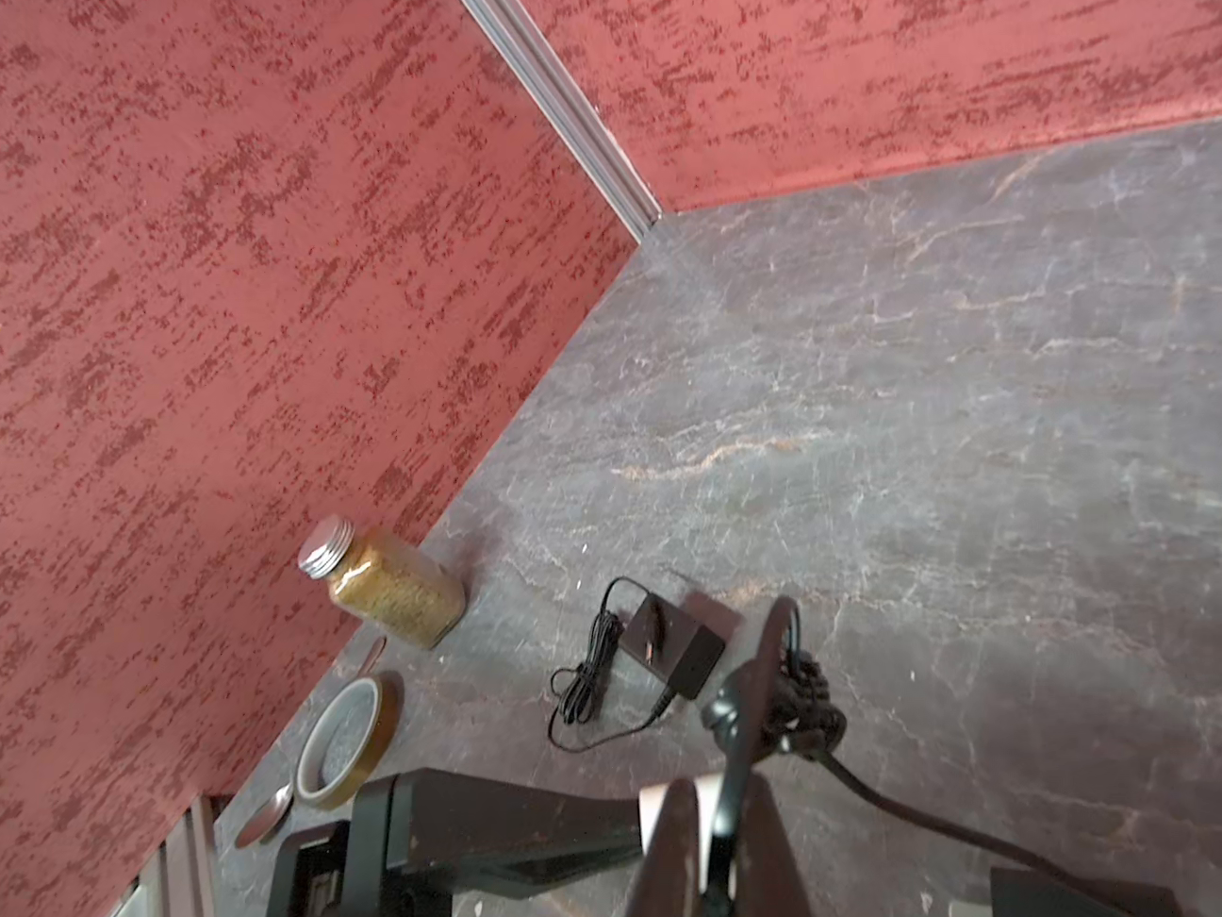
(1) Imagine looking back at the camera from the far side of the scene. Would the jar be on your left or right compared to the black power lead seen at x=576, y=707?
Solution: right
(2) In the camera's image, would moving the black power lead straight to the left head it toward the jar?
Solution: yes
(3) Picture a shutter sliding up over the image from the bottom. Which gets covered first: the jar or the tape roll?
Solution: the tape roll
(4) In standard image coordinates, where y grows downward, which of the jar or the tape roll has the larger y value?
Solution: the tape roll
